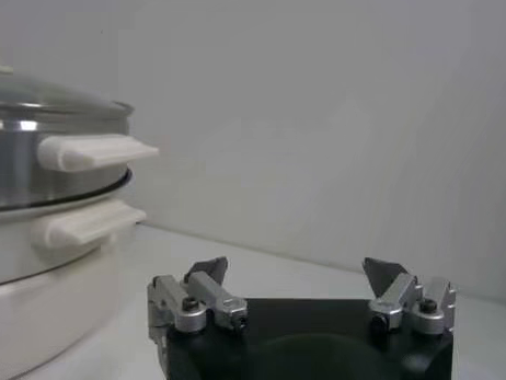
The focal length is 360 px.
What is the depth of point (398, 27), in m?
0.49
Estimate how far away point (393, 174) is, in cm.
53.3
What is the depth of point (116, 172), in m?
0.33
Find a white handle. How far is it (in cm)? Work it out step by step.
Location: (72, 152)
Edge pixels: (37, 154), (158, 151)
Size in the image = sqrt((158 - 37)^2 + (154 - 151)^2) = 121 px
Actual size: about 8.8 cm
Depth = focal length * actual size / size in the image = 360 * 8.8 / 121 = 26.2 cm
